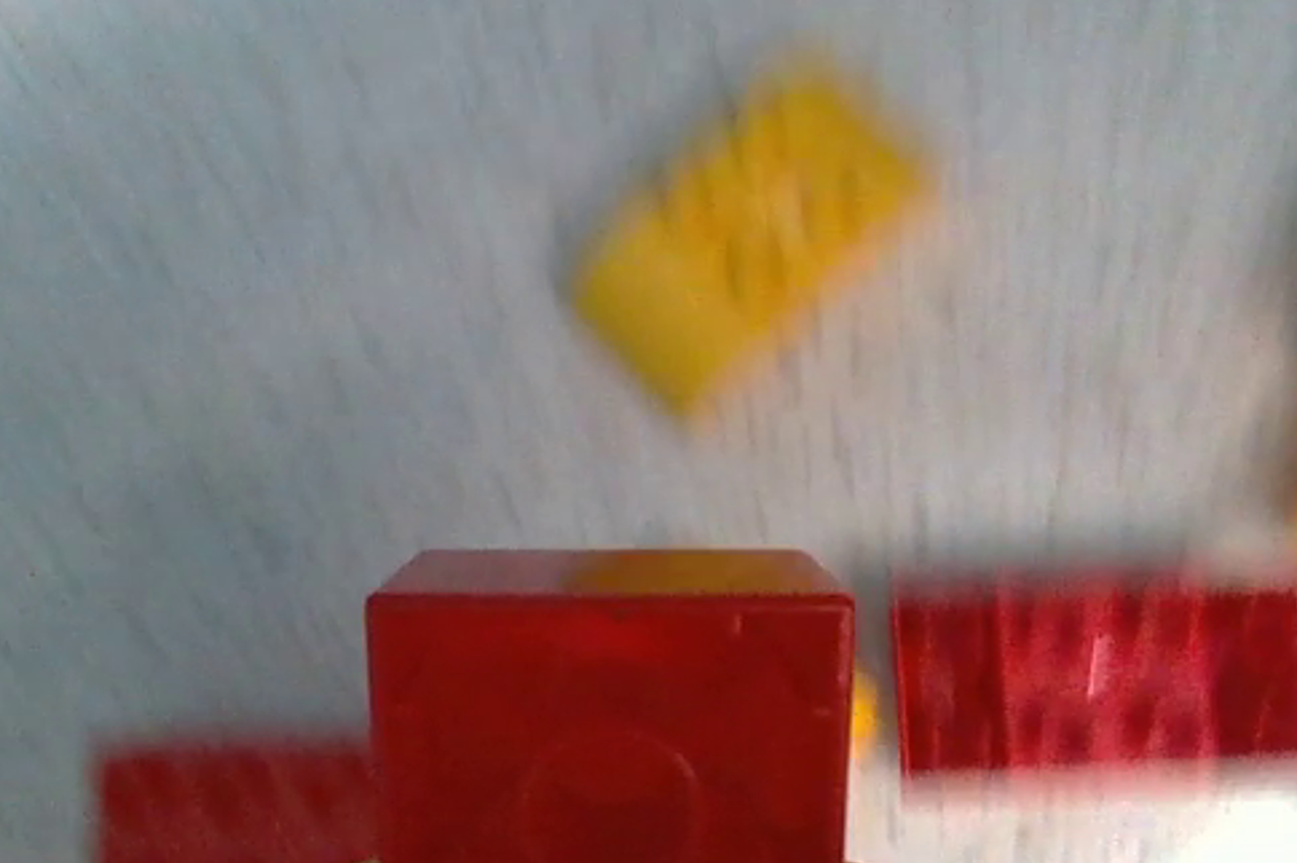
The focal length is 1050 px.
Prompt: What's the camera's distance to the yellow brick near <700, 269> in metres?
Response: 0.167

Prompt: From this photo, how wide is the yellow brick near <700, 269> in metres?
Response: 0.031

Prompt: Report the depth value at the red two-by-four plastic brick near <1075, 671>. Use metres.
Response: 0.159

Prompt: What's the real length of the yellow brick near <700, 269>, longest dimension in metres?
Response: 0.056

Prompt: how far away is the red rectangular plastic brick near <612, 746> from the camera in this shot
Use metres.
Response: 0.060

